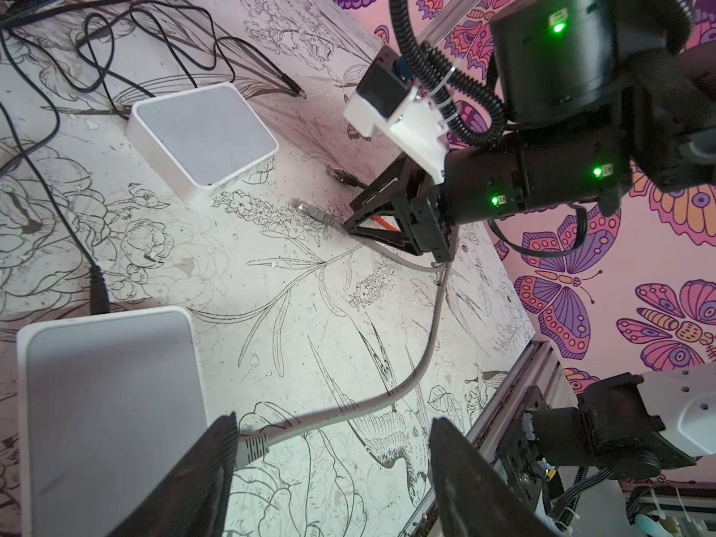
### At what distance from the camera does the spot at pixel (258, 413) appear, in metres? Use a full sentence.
Looking through the camera, the spot at pixel (258, 413) is about 0.194m away.

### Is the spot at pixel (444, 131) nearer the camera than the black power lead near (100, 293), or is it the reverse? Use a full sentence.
The nearer to the camera, of the spot at pixel (444, 131) and the black power lead near (100, 293), is the black power lead near (100, 293).

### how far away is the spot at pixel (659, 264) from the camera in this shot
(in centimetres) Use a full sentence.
Along the camera's viewing axis, the spot at pixel (659, 264) is 58.3cm out.

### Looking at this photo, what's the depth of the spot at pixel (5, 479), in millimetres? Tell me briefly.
The spot at pixel (5, 479) is at a depth of 113mm.

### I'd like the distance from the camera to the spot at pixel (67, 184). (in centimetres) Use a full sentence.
The range from the camera to the spot at pixel (67, 184) is 15.9cm.

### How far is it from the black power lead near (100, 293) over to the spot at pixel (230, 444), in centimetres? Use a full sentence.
Between the black power lead near (100, 293) and the spot at pixel (230, 444), the distance is 11.4cm.

